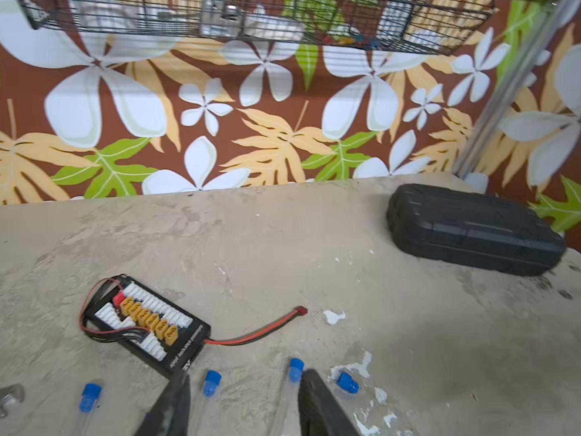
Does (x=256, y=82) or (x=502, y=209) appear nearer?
(x=256, y=82)

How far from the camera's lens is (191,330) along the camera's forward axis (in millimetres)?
315

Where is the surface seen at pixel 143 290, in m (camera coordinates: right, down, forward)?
(-0.192, 0.088, 0.340)

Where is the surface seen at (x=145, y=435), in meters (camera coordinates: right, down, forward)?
(-0.034, 0.048, 0.060)

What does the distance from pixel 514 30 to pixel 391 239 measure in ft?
1.701

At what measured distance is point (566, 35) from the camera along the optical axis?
26.92 inches

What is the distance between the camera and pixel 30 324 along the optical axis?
0.287 m

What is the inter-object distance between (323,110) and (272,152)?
0.131 metres

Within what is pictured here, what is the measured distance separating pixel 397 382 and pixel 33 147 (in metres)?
0.625

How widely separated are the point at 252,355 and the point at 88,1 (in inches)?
18.27

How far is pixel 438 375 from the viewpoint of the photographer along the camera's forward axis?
0.365 m

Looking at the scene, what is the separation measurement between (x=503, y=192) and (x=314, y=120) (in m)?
0.539

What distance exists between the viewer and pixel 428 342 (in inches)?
15.73

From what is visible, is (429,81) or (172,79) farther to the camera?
(429,81)

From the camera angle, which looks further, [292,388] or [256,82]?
[256,82]

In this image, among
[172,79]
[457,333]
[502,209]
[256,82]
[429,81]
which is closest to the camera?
[457,333]

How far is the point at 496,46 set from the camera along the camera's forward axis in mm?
702

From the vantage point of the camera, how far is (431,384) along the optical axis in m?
0.354

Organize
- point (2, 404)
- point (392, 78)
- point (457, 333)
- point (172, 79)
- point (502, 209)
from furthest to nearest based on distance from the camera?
point (392, 78) > point (502, 209) > point (172, 79) > point (457, 333) > point (2, 404)

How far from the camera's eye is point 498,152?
81.6 cm

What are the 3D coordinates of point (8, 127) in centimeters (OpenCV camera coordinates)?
(-44.4, -13.5, 38.2)

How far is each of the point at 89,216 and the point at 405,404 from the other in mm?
526

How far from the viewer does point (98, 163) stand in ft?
1.535
